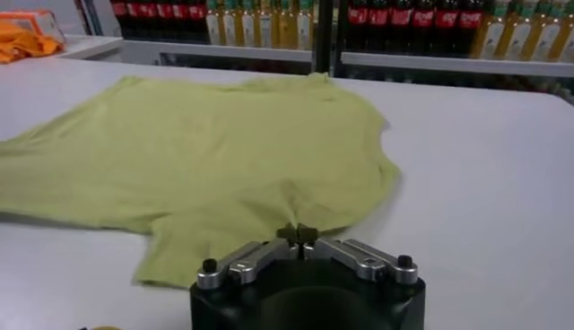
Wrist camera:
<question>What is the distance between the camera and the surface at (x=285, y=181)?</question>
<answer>The camera is 33.6 cm from the surface at (x=285, y=181).</answer>
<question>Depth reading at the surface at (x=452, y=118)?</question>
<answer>The camera is 47.7 cm from the surface at (x=452, y=118).</answer>
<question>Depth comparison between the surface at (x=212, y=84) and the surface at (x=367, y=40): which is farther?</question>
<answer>The surface at (x=367, y=40) is the more distant one.</answer>
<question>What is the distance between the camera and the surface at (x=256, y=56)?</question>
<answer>Roughly 114.4 cm.</answer>
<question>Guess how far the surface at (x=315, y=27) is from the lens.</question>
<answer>98.4 cm or so.</answer>
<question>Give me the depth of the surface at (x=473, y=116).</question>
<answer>It's about 48.5 cm away.</answer>
